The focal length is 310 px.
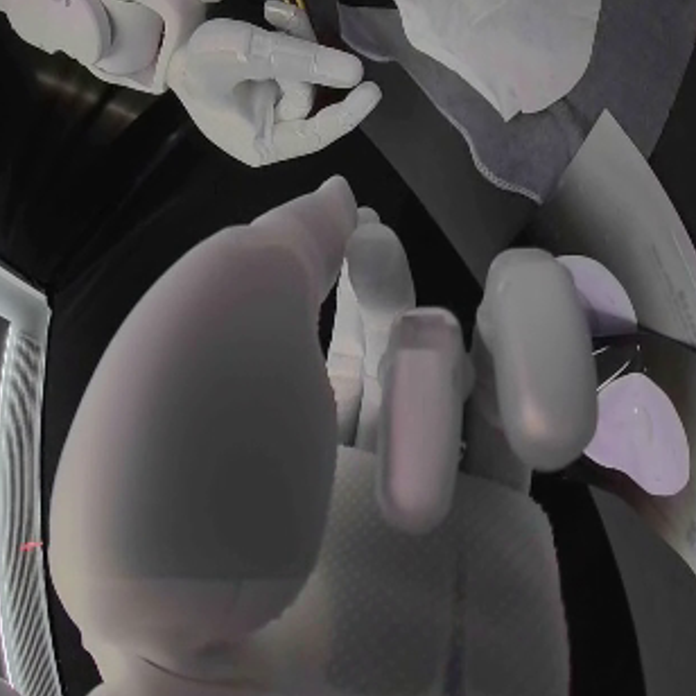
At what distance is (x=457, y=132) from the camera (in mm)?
236

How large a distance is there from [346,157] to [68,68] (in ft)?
3.428

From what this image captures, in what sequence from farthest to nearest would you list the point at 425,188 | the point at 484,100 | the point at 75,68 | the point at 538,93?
the point at 75,68, the point at 425,188, the point at 484,100, the point at 538,93

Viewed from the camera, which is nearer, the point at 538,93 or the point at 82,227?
the point at 538,93

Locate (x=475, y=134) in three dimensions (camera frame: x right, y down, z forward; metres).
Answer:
(0.103, -0.125, 0.203)

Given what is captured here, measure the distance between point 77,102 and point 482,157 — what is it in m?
1.332

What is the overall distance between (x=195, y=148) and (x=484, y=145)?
116.1cm

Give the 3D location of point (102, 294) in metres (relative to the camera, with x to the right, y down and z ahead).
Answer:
(-0.979, -0.151, 0.962)

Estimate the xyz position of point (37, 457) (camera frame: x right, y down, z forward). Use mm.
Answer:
(-1324, 449, 865)

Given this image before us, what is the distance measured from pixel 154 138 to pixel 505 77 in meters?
1.302

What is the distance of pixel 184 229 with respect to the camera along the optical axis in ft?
2.988

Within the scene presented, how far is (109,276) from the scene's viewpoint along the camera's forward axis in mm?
970

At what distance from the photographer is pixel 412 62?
0.698 feet

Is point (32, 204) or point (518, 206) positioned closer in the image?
point (518, 206)

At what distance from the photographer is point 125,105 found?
799mm

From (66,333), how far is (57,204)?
0.482 m

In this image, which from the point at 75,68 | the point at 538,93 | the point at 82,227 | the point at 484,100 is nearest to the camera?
the point at 538,93

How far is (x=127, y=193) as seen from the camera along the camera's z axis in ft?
3.322

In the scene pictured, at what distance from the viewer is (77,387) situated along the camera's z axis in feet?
2.969

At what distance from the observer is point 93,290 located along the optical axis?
0.986 m

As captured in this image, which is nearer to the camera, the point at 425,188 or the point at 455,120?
the point at 455,120

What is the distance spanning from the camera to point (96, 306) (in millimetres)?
964

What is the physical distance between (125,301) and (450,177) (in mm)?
1110
